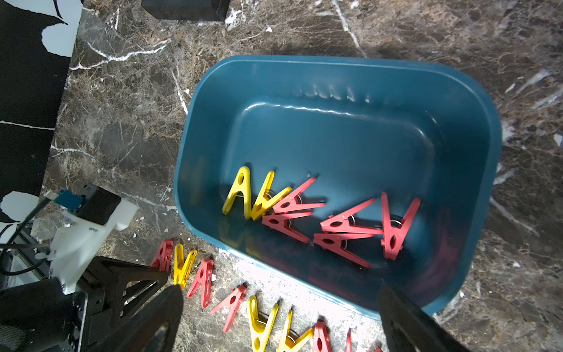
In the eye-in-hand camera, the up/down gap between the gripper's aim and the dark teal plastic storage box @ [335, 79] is 85 millimeters up.
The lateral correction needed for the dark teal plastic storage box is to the right.
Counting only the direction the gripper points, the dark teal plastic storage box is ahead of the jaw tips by 124 millimeters.
